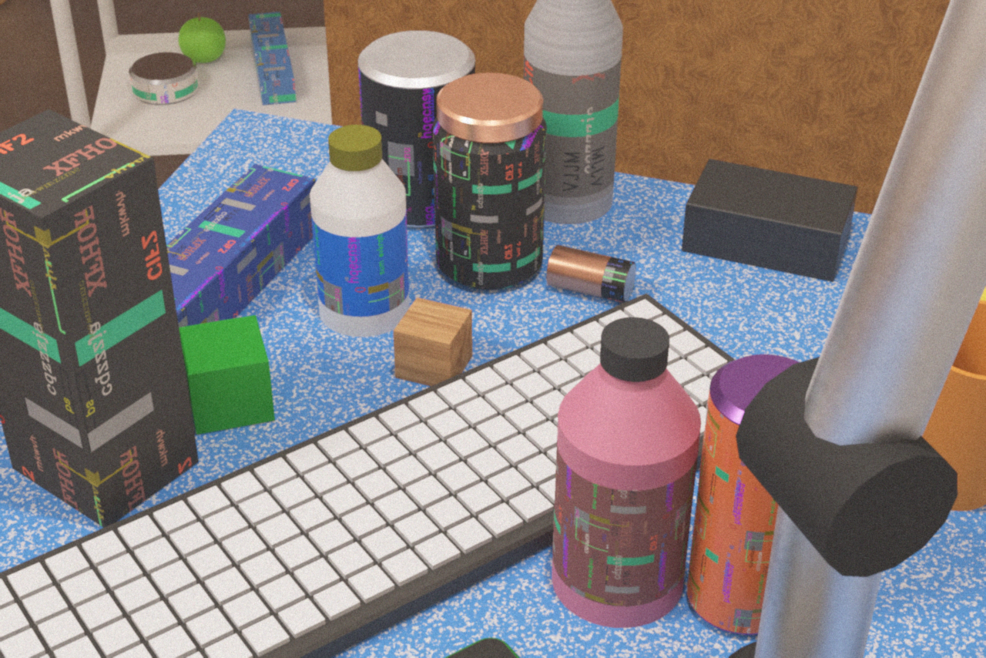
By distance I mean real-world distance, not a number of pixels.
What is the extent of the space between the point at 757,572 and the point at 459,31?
69.0cm

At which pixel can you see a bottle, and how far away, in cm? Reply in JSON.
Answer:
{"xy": [625, 481], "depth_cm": 67.9}

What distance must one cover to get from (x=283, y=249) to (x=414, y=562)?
0.291m

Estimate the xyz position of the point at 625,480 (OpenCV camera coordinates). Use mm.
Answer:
(59, 67, 678)

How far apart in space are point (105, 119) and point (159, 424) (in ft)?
3.927

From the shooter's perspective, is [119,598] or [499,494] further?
[499,494]

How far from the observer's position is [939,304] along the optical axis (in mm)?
515

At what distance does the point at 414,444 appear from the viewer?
815 millimetres

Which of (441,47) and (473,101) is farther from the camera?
(441,47)

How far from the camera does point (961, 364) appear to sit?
2.641 ft

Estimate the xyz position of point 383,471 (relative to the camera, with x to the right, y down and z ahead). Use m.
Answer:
(-0.057, 0.074, 0.803)

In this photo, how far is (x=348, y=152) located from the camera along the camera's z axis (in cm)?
85.6

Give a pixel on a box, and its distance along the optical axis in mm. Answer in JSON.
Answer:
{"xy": [88, 320], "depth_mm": 720}

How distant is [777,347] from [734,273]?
0.078m

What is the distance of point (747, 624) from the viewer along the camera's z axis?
723mm

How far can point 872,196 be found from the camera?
124.3 cm

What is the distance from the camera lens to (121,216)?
0.711 meters

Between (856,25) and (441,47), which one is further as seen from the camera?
(856,25)

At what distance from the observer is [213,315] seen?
0.906 metres
